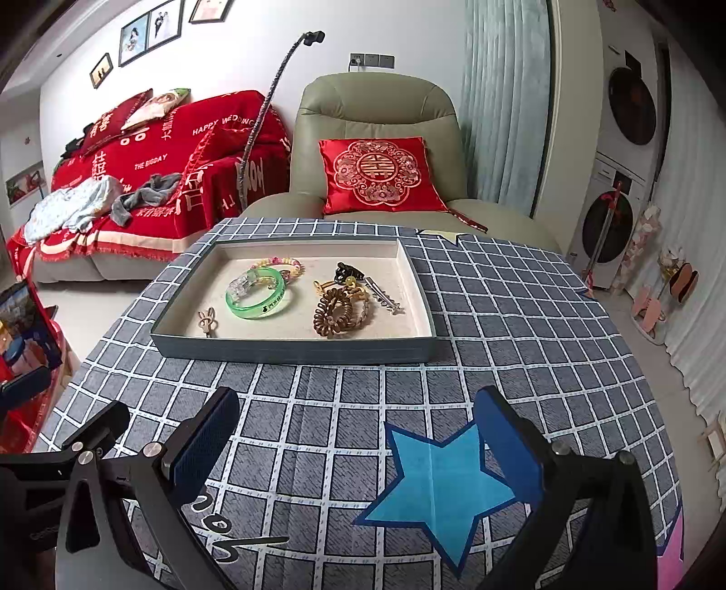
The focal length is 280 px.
Operator: Which is closer to the camera if you compare the blue star at pixel [436, 490] and the green armchair at pixel [377, 127]?
Robot: blue star
Operator: whether the metal hairpin at pixel [382, 294] is farther from the viewer than the grey-blue tray at pixel [291, 352]
Robot: yes
Operator: What's the range from the camera to the rabbit-shaped pin at pixel [208, 320]? (Unit: inches) Number only.
Robot: 11.6
Operator: Point [433, 530] vs point [416, 123]: is the first one nearer the camera?
Robot: yes
